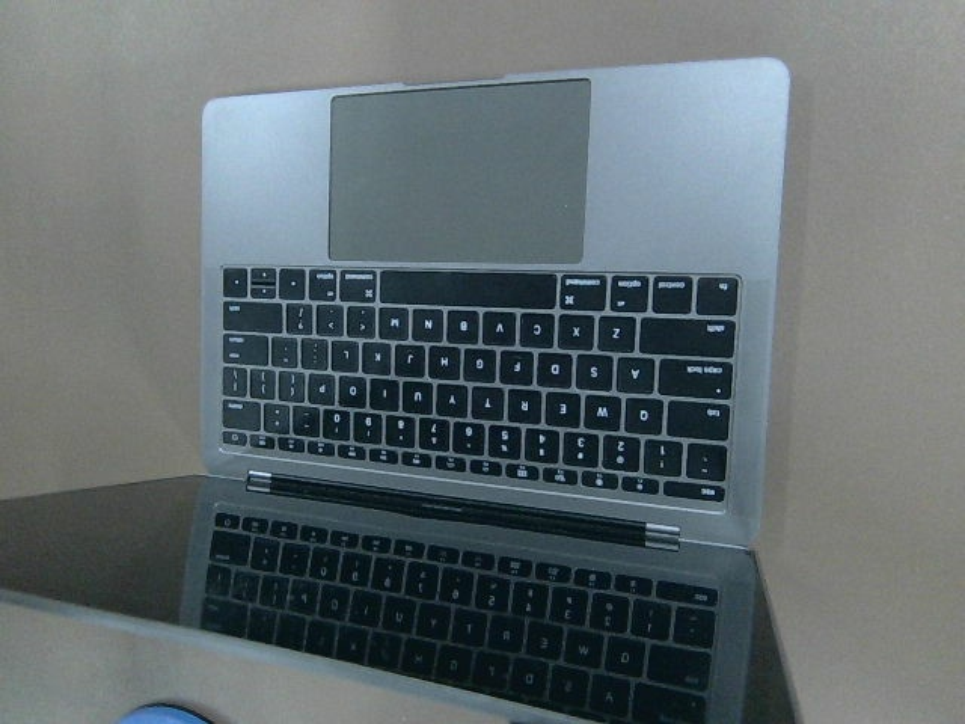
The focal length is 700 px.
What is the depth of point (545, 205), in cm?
33.1
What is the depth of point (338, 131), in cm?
36.5
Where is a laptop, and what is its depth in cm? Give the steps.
Pixel: (487, 294)
Endpoints: (203, 371), (766, 394)
Span in pixels = √((766 − 203)² + (394 − 371)²) = 563 px
Physical span ≈ 30.3 cm
Depth = focal length × physical span ÷ span in pixels = 700 × 30.3 ÷ 563 = 37.7 cm
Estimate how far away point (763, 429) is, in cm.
30.7
